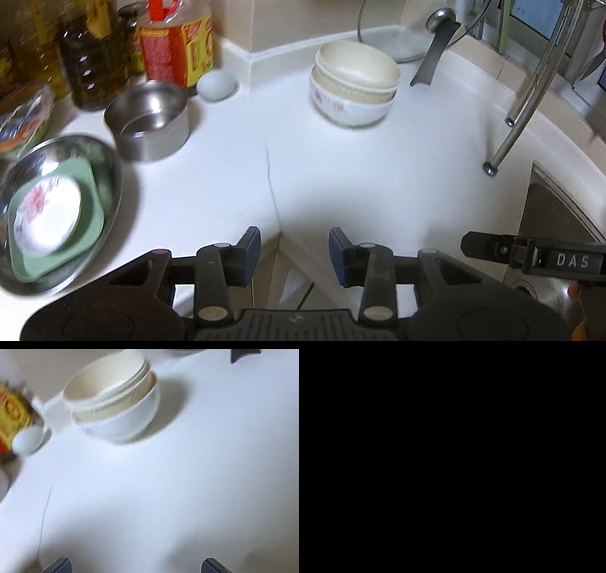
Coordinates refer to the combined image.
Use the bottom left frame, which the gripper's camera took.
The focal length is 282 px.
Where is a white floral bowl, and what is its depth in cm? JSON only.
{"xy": [114, 401], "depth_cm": 30.3}
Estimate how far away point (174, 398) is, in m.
0.410
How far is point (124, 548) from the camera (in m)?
0.279
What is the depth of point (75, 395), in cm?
35.6
